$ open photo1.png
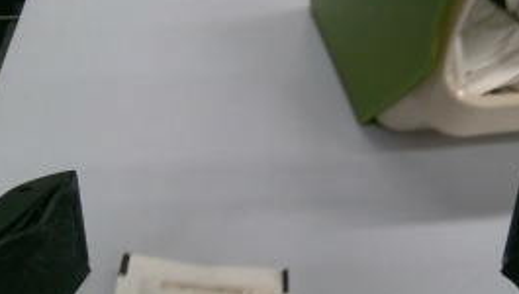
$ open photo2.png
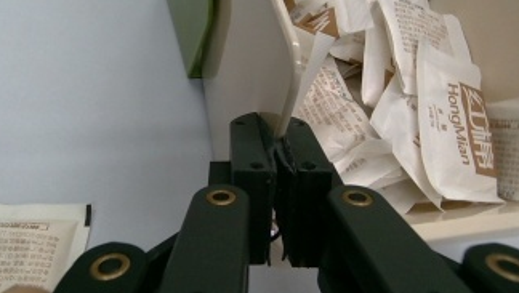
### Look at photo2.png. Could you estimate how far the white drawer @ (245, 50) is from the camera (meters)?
0.112 metres

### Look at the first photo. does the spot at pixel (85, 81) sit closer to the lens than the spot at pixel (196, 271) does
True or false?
False

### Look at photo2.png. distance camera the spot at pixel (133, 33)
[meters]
0.233 metres

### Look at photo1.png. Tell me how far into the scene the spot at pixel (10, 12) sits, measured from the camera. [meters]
1.289 metres

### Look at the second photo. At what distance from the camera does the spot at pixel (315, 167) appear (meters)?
0.083 metres

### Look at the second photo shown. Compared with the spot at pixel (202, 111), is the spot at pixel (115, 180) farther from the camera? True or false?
False

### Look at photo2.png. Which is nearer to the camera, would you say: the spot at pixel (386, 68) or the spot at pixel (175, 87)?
The spot at pixel (386, 68)

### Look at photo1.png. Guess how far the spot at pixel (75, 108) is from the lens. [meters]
0.228 metres

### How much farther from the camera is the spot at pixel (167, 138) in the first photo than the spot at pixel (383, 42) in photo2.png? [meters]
0.071 metres

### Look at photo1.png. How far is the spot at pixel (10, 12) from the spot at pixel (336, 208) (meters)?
1.408 metres

